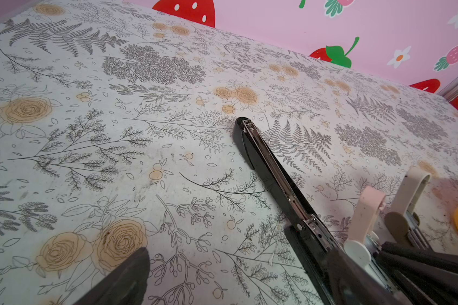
As the wrist camera sees it, which direction, left or right, brings the gripper toward contact with the beige stapler located at (x=410, y=190)?
Answer:
right
If the photo were flipped vertically, which side would the beige stapler located at (x=410, y=190) be on, right or left?
Answer:
right
